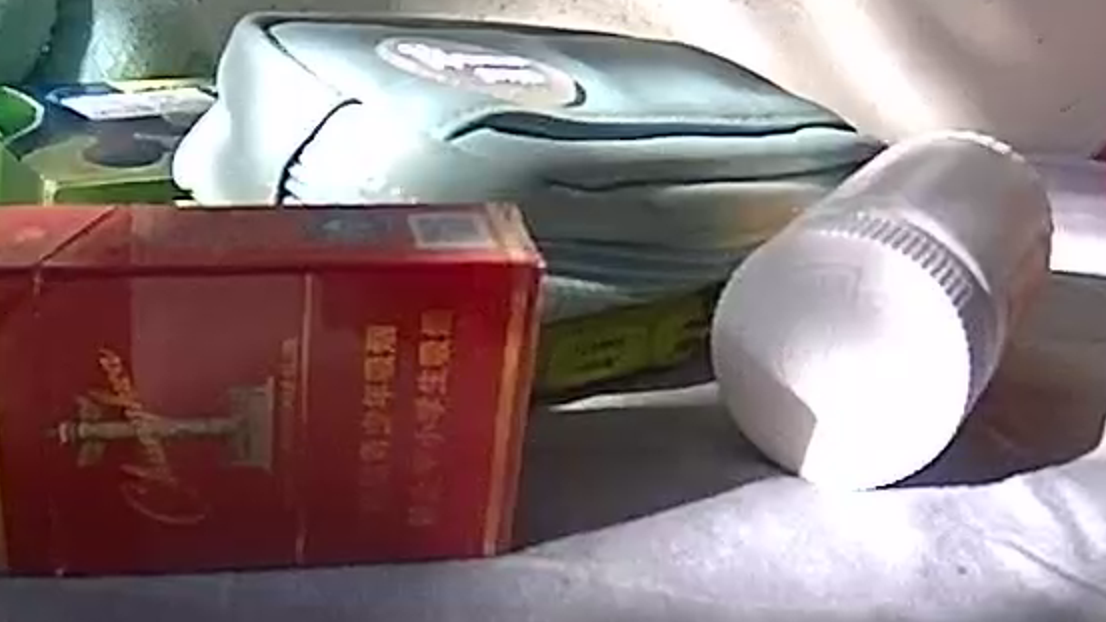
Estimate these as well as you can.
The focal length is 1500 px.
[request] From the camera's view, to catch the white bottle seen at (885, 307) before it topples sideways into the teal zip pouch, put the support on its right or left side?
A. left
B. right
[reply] A.
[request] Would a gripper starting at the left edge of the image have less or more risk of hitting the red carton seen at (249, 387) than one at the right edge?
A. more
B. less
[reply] A.
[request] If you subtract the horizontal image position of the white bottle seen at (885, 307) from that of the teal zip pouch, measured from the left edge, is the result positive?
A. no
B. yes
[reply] A.
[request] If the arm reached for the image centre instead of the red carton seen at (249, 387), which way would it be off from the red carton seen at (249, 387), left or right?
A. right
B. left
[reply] A.
